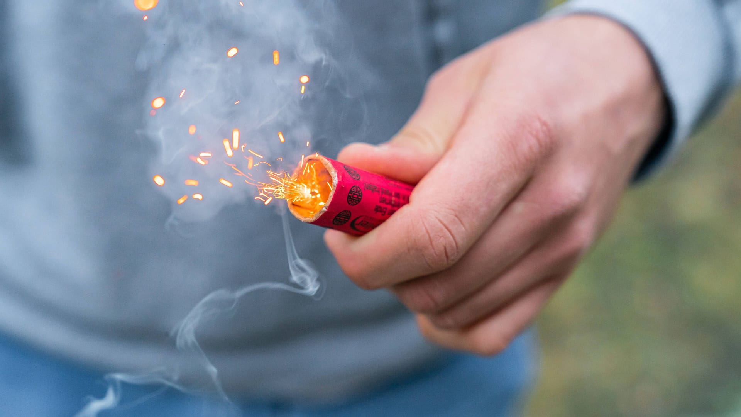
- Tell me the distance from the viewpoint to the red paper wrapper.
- 188 millimetres.
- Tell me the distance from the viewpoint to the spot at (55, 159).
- 241 millimetres.
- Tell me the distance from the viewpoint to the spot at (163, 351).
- 263 millimetres.
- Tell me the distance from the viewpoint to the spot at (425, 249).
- 198 millimetres.
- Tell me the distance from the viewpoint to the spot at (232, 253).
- 252 millimetres.
